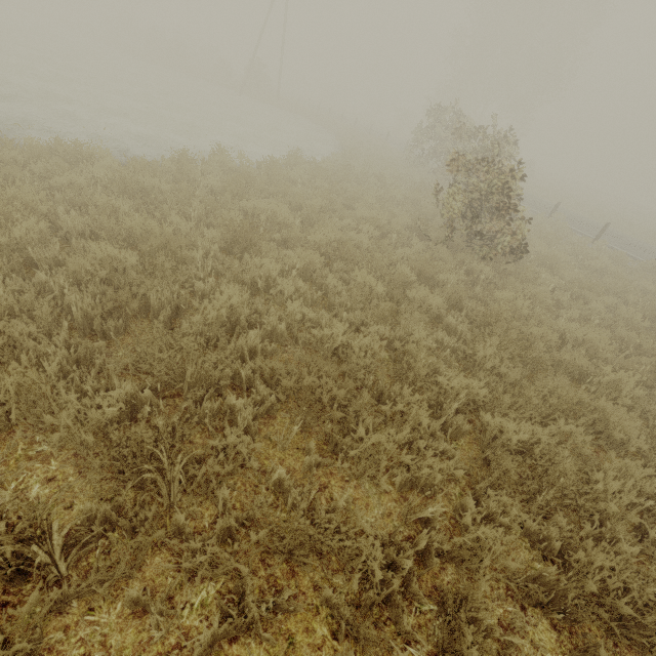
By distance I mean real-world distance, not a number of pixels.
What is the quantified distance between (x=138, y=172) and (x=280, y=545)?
738cm

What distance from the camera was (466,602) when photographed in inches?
90.3

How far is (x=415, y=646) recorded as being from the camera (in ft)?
7.61

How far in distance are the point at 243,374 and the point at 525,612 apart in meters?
3.19

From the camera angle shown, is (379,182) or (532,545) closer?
(532,545)

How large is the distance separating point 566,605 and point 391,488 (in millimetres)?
1551

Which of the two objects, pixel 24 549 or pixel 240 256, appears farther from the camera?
pixel 240 256

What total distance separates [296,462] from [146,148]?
1146 centimetres

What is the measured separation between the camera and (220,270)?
17.1 feet

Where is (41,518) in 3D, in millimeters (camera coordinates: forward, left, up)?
(1699, 1484, -985)

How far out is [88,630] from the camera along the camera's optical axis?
1978mm

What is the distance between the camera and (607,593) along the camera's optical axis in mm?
2740

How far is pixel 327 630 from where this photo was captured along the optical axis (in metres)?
2.26

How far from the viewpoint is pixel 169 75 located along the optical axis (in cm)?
3094

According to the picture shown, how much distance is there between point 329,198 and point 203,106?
60.4 ft

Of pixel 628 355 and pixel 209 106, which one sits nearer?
pixel 628 355

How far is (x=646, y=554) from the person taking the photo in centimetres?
309

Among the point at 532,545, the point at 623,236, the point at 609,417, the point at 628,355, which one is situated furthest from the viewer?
the point at 623,236

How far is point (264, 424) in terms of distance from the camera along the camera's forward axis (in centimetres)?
342

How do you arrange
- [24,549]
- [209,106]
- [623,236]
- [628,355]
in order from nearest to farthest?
1. [24,549]
2. [628,355]
3. [623,236]
4. [209,106]
